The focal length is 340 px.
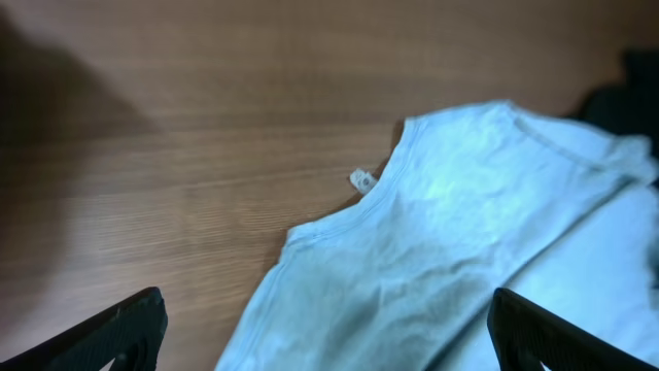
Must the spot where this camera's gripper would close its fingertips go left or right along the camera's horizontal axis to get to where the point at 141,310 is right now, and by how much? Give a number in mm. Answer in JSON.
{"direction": "left", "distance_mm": 46}

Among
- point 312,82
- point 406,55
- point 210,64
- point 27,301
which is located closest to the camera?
point 27,301

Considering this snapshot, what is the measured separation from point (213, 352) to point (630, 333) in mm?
485

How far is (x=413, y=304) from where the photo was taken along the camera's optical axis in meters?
0.315

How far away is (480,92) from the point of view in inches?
15.25

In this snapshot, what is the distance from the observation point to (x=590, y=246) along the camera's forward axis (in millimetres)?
407

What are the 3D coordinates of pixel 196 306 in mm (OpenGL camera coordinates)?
(-102, -92, -255)

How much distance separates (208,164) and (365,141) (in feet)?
0.479

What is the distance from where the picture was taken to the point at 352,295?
0.297 m

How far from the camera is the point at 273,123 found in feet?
0.980

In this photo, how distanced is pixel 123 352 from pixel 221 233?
7.71 inches

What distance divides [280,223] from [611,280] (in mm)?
419

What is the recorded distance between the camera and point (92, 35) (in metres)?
0.261

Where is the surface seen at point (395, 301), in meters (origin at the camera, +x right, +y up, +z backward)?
(0.061, -0.107, -0.310)

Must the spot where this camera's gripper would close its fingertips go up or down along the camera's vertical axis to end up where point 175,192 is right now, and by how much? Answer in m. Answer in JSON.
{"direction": "up", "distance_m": 0.029}

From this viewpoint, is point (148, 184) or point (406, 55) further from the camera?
point (406, 55)

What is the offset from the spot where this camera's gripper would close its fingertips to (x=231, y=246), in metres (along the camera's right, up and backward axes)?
(-0.079, -0.015, -0.175)

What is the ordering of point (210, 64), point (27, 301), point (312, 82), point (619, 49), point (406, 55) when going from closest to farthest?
1. point (27, 301)
2. point (210, 64)
3. point (312, 82)
4. point (406, 55)
5. point (619, 49)

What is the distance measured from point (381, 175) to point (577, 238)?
0.271 m

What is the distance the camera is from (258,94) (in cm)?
29.9

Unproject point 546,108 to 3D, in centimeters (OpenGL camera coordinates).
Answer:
(27.5, 9.9, -42.1)

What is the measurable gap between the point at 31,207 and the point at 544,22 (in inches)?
23.33

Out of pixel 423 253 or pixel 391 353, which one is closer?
pixel 391 353

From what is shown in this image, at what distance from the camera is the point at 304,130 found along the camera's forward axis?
307mm

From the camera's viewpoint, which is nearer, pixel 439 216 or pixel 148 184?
pixel 148 184

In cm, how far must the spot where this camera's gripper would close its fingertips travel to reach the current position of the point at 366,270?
21.7

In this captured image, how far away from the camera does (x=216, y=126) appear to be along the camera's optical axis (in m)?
0.282
